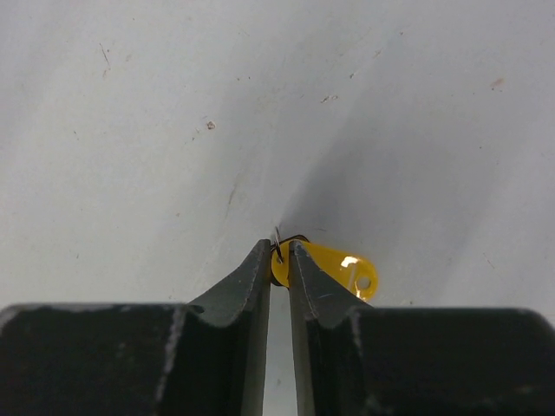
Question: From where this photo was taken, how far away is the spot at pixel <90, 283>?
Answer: About 177mm

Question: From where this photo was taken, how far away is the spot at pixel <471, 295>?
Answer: About 151mm

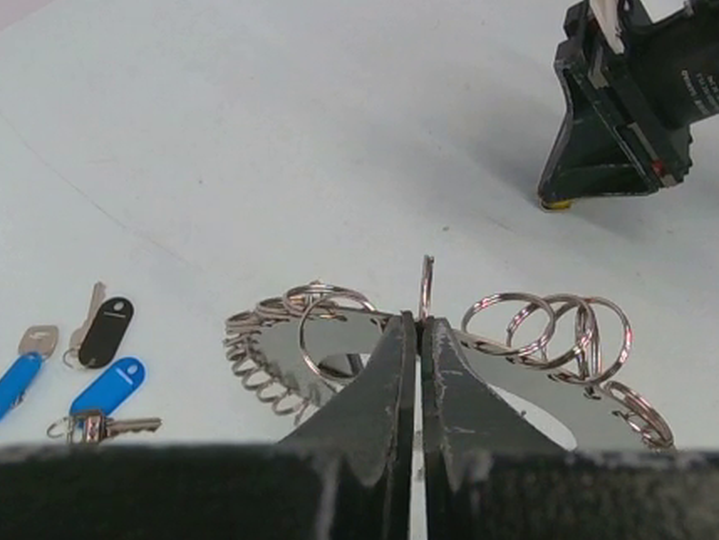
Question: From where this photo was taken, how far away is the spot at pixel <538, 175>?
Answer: About 447mm

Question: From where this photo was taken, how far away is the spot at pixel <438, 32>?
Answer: About 537mm

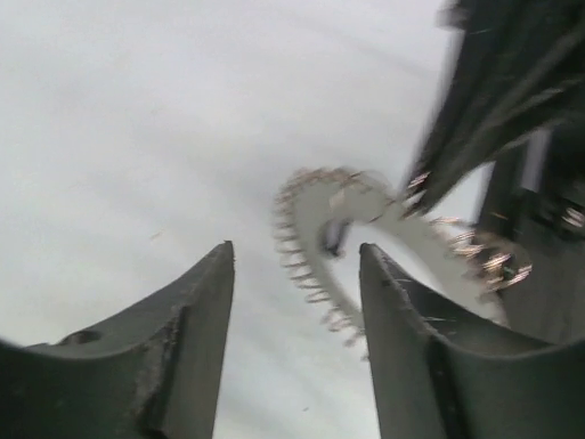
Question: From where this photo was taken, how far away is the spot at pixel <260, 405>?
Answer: About 328mm

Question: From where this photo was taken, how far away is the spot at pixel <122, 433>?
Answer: About 64mm

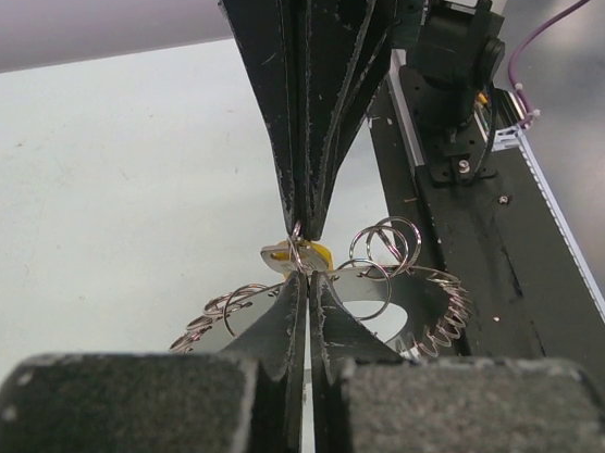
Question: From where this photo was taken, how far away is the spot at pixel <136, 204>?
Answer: About 500mm

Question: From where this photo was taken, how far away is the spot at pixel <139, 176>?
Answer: About 524mm

